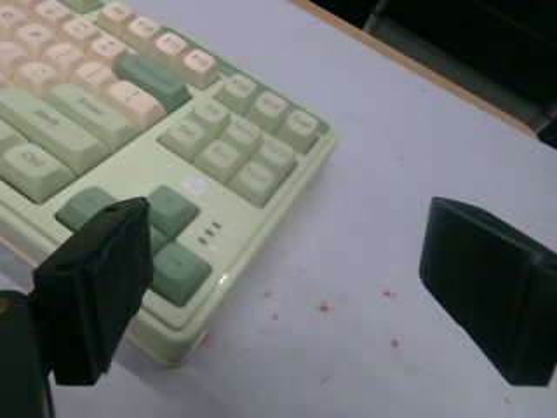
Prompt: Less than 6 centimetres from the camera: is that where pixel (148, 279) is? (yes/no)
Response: No.

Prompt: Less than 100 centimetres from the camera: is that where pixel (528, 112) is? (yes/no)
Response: No.

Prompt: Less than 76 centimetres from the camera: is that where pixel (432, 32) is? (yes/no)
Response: No.

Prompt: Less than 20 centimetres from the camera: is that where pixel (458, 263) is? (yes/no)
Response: Yes.

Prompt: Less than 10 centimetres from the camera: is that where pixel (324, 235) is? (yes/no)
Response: No.

